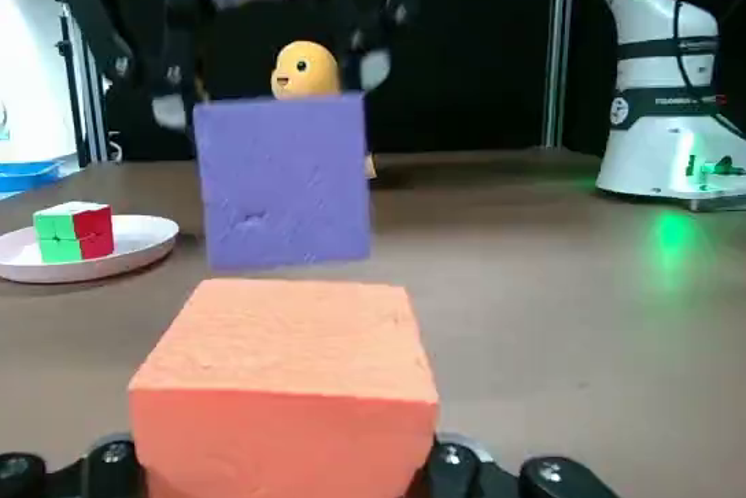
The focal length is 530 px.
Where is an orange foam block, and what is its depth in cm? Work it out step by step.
Position in the image: (285, 399)
Endpoints: (132, 415), (436, 415)
Size in the image = 436 - 132 = 304 px
Real size ≈ 5.9 cm
Distance = focal length * real size / size in the image = 530 * 5.9 / 304 = 10.3 cm
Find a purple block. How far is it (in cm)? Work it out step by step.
Position in the image: (285, 187)
Endpoints: (201, 186), (366, 177)
Size in the image = sqrt((366 - 201)^2 + (186 - 177)^2) = 165 px
Real size ≈ 5.6 cm
Distance = focal length * real size / size in the image = 530 * 5.6 / 165 = 18.0 cm
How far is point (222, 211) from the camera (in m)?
0.18
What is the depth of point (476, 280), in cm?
44.4
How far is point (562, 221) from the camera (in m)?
0.63
